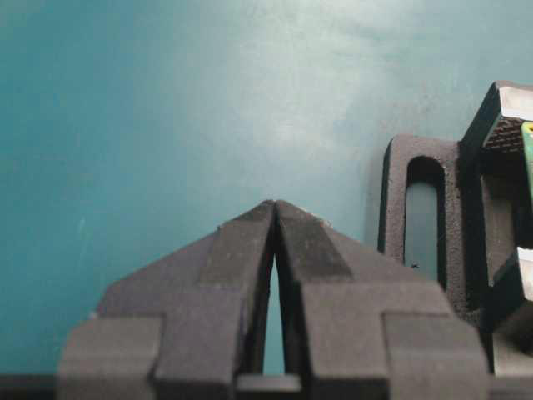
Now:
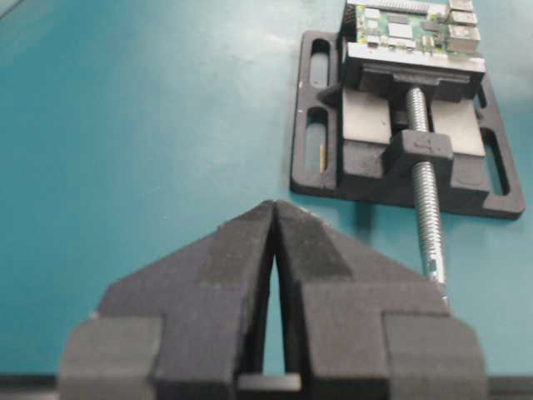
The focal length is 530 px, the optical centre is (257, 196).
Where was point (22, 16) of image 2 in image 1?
out of view
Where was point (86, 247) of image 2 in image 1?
out of view
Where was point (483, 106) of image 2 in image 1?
out of view
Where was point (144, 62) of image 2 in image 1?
[77, 207]
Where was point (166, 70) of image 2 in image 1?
[118, 228]
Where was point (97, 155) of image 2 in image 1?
out of view
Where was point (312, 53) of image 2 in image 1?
[407, 183]
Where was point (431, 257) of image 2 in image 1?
out of view
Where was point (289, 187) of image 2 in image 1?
out of view
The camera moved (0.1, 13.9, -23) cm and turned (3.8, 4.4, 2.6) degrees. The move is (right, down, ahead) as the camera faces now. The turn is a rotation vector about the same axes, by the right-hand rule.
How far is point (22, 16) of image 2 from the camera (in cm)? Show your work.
Same point in image 1: out of view, so can't triangulate
Estimated depth ≈ 48.9 cm
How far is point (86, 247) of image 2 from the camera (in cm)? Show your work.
Same point in image 1: out of view, so can't triangulate
Estimated depth ≈ 33.0 cm
